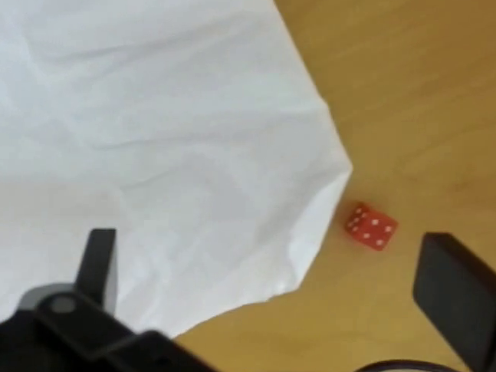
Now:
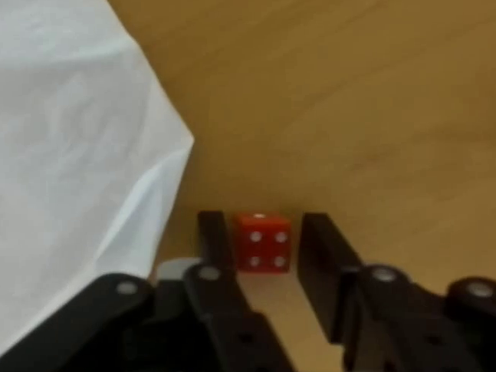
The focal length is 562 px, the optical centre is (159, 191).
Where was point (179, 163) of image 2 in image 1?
[343, 183]
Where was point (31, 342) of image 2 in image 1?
on the gripper
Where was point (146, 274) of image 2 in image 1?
[318, 250]
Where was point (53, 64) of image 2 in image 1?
[271, 114]
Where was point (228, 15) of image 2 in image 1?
[384, 88]
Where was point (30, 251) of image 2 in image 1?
[241, 229]
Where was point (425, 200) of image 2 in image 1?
[494, 214]
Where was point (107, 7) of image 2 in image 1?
[310, 80]
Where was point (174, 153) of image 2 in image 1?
[340, 175]
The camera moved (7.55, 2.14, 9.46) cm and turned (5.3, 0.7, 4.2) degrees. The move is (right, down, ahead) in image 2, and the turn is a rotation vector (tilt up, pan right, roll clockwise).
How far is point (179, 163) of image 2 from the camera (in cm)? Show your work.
Match in image 1: (343, 183)
Lens distortion: small
With the camera's turn undone = (343, 183) rotated by (-5.3, -0.7, -4.2) degrees = (337, 222)
Shift in x = 337 - 179 = 158 px
Pixels from centre = 337 - 159 = 178 px
Depth = (focal length * move right - pixels from centre * move ahead) / shift = (562 * 7.55 - 178 * 9.46) / 158 = (4243.1 - 1683.88) / 158 = 2559.22 / 158 = 16.2 cm
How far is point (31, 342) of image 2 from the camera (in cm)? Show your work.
Match in image 1: it moves with the camera, so can't triangulate
Depth: about 10.2 cm
